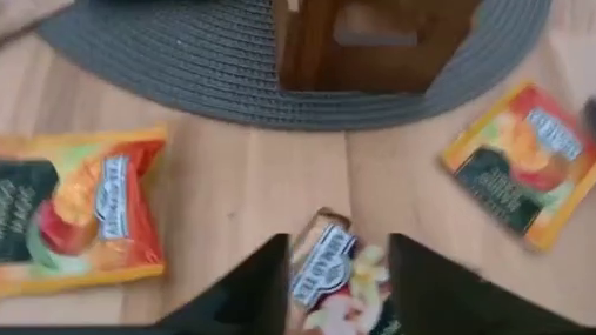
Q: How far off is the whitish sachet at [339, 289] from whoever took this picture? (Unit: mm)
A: roughly 154 mm
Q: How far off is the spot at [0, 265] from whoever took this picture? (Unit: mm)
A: roughly 141 mm
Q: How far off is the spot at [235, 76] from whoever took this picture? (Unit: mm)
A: roughly 190 mm
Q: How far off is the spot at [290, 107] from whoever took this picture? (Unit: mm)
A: roughly 186 mm
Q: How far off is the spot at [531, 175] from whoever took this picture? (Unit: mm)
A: roughly 188 mm
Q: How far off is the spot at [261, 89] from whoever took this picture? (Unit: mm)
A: roughly 188 mm
